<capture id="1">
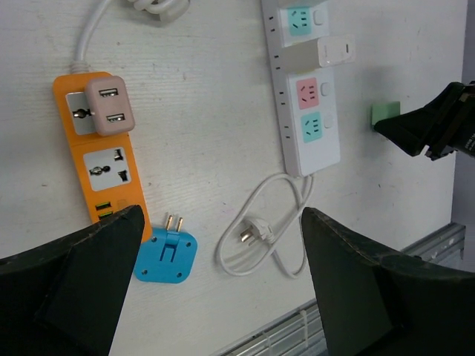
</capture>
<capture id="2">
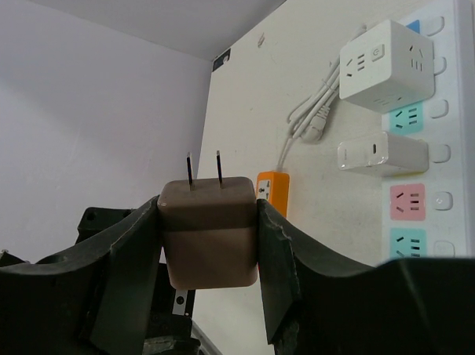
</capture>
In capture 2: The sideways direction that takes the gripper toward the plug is right.
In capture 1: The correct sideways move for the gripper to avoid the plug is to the right.
